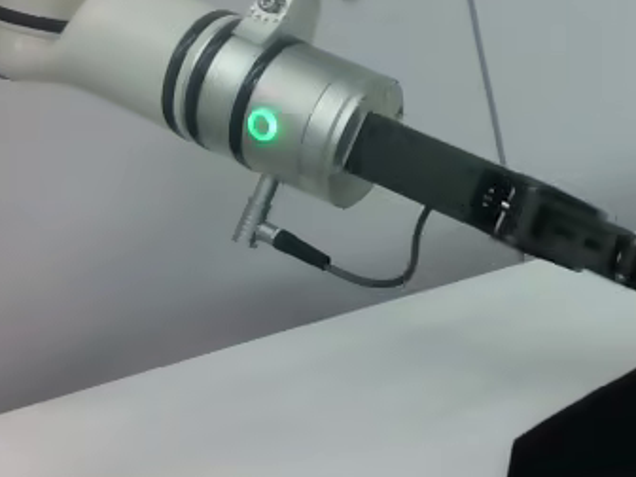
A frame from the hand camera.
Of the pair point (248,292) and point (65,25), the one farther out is point (248,292).
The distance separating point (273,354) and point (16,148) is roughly 21.9 cm.
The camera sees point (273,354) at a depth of 70.3 cm.
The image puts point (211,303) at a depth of 80.8 cm.
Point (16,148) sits 76.1 cm from the camera.
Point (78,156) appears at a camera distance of 76.6 cm.
